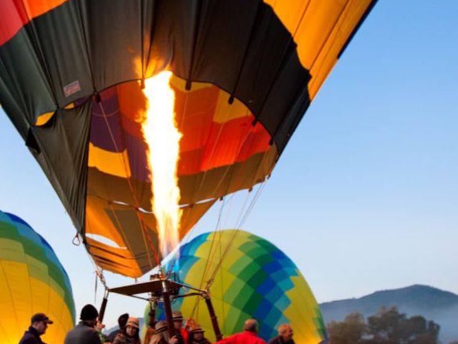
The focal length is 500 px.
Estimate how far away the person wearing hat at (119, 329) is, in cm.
599.2
